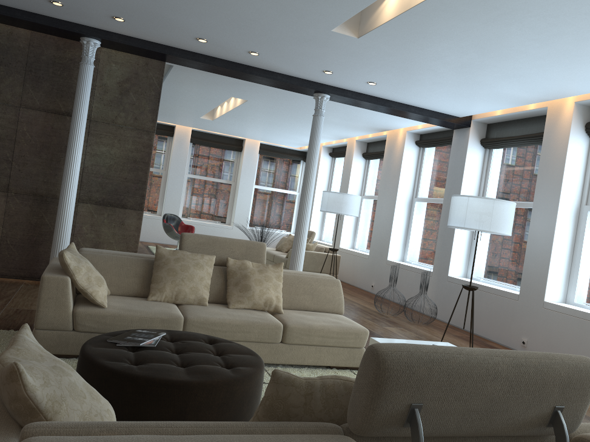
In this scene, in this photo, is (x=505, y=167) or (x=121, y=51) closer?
(x=121, y=51)

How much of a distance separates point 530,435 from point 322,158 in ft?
38.8

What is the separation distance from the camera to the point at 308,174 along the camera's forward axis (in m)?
7.22

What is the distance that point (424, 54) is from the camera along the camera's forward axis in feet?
17.4

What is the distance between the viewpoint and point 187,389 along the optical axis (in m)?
2.65

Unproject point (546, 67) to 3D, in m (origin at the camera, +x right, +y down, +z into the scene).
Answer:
(2.42, -1.48, 5.14)

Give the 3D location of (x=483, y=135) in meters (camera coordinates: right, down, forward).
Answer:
(2.80, -1.27, 7.97)

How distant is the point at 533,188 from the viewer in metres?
7.08

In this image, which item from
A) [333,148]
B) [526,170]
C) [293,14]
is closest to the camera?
[293,14]

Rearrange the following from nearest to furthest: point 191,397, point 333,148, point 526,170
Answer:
point 191,397, point 526,170, point 333,148

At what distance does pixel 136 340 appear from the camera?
10.3 ft

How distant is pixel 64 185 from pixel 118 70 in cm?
157

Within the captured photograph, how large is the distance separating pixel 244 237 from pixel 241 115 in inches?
176

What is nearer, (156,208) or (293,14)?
(293,14)

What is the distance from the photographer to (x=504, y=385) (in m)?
1.51

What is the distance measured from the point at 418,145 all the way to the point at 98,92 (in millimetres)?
5511

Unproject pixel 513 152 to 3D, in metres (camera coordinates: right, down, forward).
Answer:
(3.06, -0.96, 7.51)

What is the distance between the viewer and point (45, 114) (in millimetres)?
6351

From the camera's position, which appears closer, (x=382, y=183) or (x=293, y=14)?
(x=293, y=14)

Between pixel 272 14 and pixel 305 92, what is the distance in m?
2.49

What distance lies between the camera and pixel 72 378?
1.61 meters

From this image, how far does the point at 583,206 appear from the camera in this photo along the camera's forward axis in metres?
6.26

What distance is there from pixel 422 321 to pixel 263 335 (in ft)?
13.3
